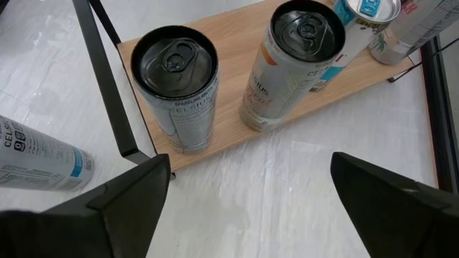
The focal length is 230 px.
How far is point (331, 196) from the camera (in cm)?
32.8
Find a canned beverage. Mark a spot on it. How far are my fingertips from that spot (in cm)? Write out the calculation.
Where the fingertips would meet: at (251, 169), depth: about 10.9 cm
Canned beverage: at (174, 63), depth: about 14.6 cm
Ahead = object depth - fingertip depth = 14.6 - 10.9 = 3.7 cm
Right of the fingertips: about -4.5 cm
Down from the fingertips: about -6.0 cm
Total distance = sqrt(ahead^2 + right^2 + down^2) = sqrt(3.7^2 + (-4.5)^2 + (-6.0)^2) = 8.4 cm
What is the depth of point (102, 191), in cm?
6.7
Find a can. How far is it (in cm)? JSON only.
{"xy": [44, 164], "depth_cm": 21.5}
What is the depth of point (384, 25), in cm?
20.7
